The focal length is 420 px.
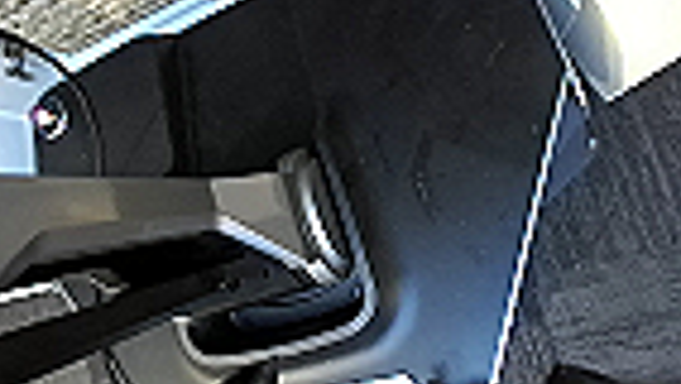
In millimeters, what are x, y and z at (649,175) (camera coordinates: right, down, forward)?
(439, -24, 587)

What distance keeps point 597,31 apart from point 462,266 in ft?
1.00

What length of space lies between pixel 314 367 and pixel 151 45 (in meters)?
0.43

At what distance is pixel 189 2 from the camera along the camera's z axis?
0.72 m

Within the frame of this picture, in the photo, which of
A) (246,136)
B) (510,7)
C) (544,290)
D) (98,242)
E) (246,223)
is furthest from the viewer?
(544,290)

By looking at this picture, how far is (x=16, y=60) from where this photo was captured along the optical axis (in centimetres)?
70.6

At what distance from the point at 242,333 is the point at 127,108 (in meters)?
0.32

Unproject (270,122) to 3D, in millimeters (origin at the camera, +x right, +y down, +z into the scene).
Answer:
(-81, -81, 486)

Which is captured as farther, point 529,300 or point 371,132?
point 529,300

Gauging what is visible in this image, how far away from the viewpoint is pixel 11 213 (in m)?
0.15

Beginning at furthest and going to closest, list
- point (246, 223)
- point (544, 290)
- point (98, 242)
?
point (544, 290) > point (246, 223) > point (98, 242)

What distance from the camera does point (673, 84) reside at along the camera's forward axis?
1.893 feet

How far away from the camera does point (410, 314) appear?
379mm

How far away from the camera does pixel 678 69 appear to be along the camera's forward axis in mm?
575

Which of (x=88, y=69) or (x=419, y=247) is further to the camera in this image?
(x=88, y=69)

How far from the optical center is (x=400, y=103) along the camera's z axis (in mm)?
407

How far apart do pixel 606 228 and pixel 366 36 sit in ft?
1.49

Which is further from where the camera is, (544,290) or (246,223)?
(544,290)

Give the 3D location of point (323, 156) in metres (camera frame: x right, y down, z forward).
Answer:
(-0.015, -0.033, 0.384)

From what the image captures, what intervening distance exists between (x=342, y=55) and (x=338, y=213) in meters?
0.17

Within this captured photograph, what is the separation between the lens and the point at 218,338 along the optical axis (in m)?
0.45

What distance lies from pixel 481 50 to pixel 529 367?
1.619 feet

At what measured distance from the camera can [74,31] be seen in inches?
27.89
